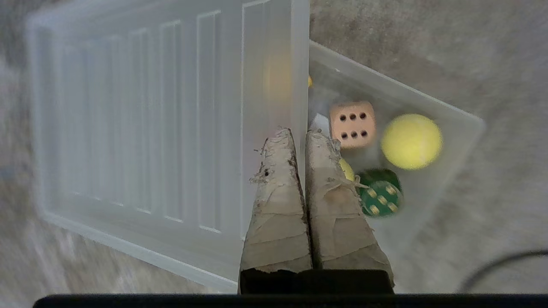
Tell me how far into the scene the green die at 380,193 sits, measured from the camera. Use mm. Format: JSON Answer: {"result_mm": 341}
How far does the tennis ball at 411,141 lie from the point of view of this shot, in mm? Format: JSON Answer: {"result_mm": 318}
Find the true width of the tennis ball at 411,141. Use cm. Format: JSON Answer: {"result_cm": 6.8}
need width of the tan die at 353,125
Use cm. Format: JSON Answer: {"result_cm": 5.2}
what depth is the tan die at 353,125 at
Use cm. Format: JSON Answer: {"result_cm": 32.6}
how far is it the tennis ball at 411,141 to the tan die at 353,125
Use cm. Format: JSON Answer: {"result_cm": 6.8}
